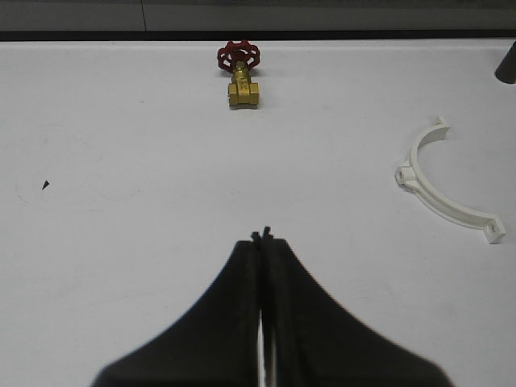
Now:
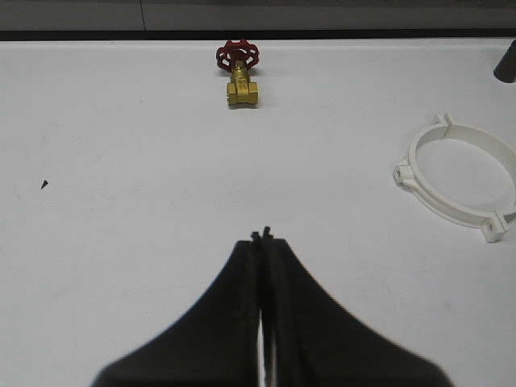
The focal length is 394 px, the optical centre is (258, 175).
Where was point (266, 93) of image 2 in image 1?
[267, 94]
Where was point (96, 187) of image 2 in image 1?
[97, 187]
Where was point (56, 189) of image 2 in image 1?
[57, 190]
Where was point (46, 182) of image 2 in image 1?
[47, 183]
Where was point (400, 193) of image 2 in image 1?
[402, 195]
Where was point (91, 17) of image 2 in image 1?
[92, 17]
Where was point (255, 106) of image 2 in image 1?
[256, 107]
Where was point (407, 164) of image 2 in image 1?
[409, 166]
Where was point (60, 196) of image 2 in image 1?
[61, 196]
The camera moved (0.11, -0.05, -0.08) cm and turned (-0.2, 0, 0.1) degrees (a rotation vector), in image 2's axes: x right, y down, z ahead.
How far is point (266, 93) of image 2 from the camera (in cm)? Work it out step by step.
Same point in image 1: (267, 94)
Lens distortion: small
Without the rotation = (267, 94) rotated by (0.2, 0, -0.1) degrees = (267, 93)
Parallax in x = 267 - 266 = 1 px, too small to triangulate
Depth ≈ 47.8 cm
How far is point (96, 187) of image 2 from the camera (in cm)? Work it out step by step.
Same point in image 1: (97, 187)
Lens distortion: small
Without the rotation = (97, 187) rotated by (0.2, 0, -0.1) degrees = (97, 186)
Parallax in x = 97 - 96 = 1 px, too small to triangulate
Depth ≈ 38.0 cm
